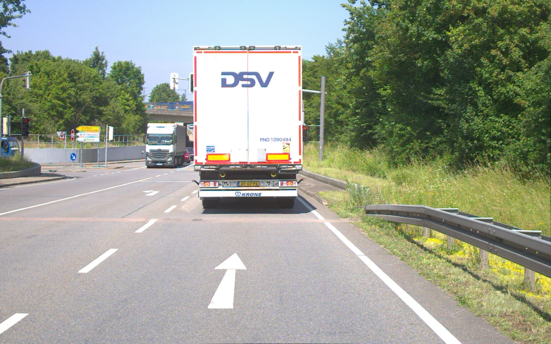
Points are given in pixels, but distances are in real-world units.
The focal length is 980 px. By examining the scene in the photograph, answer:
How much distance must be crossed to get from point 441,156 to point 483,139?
295 inches

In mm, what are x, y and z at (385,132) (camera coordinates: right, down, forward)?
(5751, -1863, 50398)

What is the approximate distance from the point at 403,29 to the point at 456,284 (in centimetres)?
2833

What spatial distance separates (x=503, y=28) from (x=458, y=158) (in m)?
6.69

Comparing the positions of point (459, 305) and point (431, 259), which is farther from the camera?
point (431, 259)

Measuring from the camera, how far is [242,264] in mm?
12962

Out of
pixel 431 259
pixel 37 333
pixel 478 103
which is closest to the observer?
pixel 37 333

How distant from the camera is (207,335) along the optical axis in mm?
8096

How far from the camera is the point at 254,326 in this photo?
855 centimetres

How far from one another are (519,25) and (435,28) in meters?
5.22

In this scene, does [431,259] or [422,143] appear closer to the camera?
[431,259]

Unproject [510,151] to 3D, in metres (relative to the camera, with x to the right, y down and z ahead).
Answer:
(6.63, -0.47, 27.54)

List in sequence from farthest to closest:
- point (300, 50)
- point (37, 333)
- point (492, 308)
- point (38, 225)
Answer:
1. point (300, 50)
2. point (38, 225)
3. point (492, 308)
4. point (37, 333)

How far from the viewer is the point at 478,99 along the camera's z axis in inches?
1161

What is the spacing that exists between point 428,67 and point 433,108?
137 inches

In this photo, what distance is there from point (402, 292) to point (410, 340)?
2.73 metres

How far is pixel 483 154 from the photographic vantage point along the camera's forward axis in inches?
1146

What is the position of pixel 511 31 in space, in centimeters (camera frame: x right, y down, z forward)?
(674, -386, 2783)

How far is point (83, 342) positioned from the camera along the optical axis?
302 inches

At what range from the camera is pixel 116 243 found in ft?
52.0

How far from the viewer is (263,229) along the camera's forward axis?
1870 centimetres

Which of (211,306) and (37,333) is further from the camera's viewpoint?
(211,306)

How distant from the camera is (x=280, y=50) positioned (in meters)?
22.8
